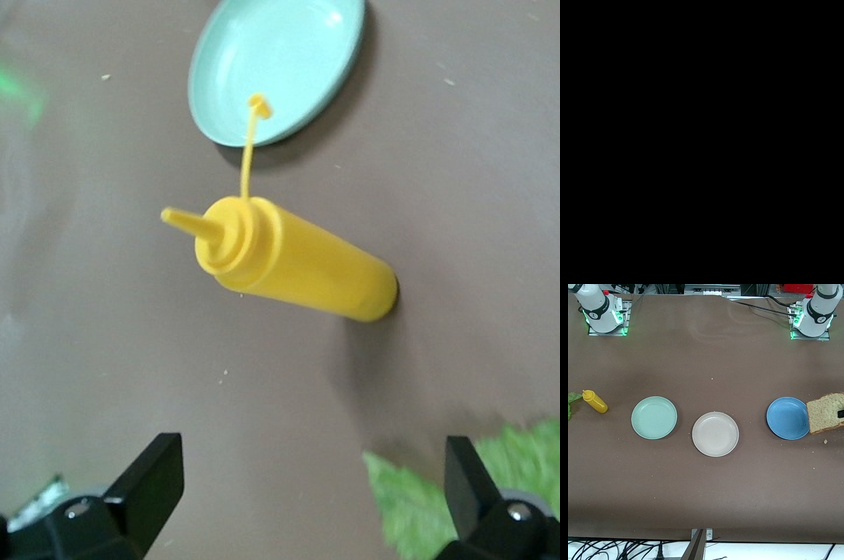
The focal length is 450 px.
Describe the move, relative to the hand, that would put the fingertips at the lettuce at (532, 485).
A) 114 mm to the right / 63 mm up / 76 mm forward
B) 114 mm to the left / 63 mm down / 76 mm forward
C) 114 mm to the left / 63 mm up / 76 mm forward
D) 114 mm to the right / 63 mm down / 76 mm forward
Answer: D
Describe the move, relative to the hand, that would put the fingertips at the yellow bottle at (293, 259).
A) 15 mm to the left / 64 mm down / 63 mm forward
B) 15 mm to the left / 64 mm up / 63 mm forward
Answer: B
